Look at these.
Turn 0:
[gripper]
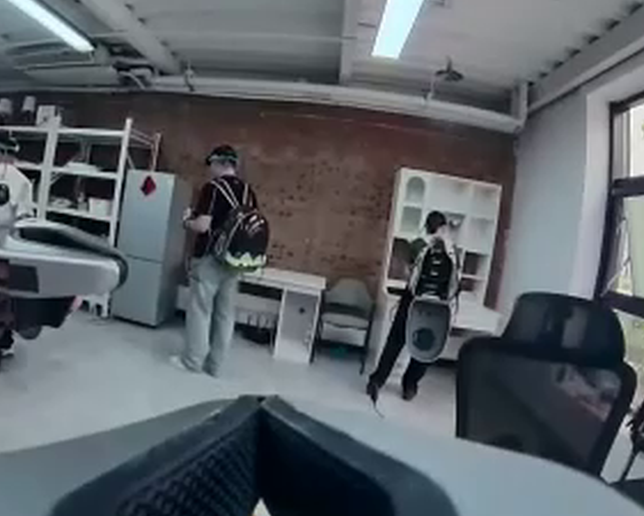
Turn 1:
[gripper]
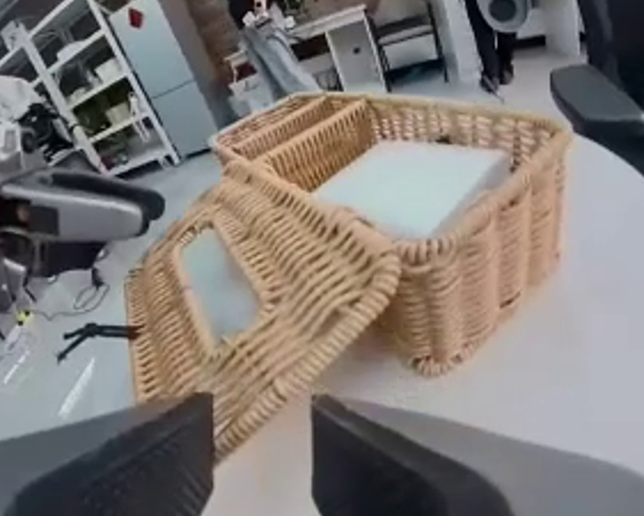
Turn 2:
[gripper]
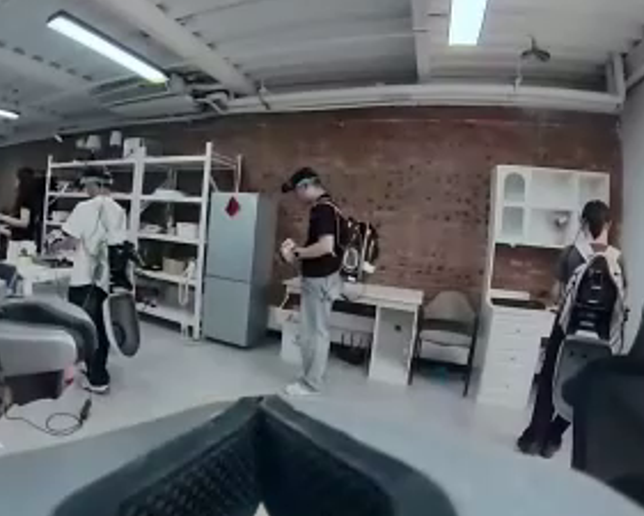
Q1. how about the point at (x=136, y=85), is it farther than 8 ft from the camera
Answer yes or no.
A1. yes

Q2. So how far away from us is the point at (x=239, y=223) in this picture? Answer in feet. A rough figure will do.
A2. 10 ft

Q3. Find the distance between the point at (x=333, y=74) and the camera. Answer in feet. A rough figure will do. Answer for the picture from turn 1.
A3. 10 ft

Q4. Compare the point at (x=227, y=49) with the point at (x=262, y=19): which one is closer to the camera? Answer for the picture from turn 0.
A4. the point at (x=262, y=19)

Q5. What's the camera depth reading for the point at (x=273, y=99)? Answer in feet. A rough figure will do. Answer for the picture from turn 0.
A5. 11 ft

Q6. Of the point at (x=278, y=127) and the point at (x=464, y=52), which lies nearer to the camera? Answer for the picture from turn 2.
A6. the point at (x=464, y=52)

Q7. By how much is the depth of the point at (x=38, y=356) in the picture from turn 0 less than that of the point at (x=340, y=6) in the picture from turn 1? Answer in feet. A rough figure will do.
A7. 2 ft

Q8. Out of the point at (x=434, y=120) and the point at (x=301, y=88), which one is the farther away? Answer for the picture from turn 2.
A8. the point at (x=301, y=88)

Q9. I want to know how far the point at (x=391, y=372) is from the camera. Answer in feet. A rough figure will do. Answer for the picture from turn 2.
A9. 10 ft

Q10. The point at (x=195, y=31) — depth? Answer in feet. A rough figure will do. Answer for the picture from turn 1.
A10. 9 ft

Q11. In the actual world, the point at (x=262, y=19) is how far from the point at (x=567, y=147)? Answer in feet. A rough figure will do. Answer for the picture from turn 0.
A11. 9 ft

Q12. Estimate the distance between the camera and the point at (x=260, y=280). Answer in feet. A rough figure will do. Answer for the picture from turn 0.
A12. 10 ft

